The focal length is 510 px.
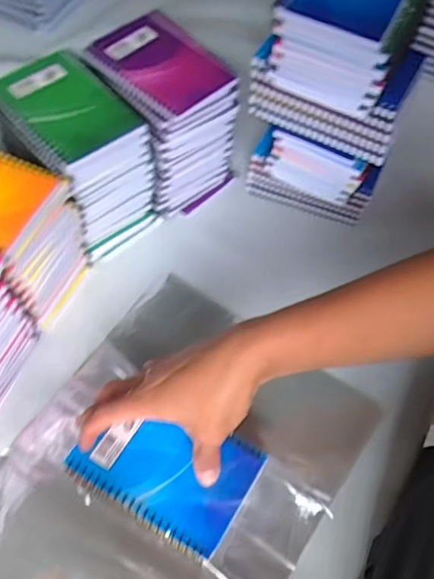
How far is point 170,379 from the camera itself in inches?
13.46

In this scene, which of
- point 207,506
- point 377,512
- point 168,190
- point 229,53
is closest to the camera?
point 207,506

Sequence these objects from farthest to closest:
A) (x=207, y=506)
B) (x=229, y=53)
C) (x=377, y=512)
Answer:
(x=229, y=53) > (x=377, y=512) > (x=207, y=506)

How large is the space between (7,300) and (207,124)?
0.251 metres

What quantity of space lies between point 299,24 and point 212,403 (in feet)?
0.910

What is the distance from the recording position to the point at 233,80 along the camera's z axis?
49.4cm

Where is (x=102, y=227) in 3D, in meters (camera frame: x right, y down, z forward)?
(-0.114, -0.061, 0.525)

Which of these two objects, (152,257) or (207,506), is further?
(152,257)

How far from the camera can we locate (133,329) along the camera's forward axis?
0.495 meters

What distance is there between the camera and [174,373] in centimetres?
34.2

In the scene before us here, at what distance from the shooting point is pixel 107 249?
54.3 cm

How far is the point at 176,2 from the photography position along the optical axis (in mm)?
849

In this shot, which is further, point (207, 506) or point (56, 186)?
point (56, 186)

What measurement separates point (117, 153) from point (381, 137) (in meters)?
0.230

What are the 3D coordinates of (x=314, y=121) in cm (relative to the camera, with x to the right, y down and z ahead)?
(8.7, -14.8, 46.3)

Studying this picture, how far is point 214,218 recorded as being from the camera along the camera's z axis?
597 millimetres

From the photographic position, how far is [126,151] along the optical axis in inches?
18.63

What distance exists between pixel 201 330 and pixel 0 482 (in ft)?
0.722

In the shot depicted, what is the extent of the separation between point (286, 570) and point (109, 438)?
177 millimetres

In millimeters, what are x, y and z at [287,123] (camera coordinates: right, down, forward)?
(66, -151, 478)

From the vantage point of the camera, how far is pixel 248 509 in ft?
1.386

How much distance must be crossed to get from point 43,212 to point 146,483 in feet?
0.747

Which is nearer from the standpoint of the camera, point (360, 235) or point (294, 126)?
point (294, 126)
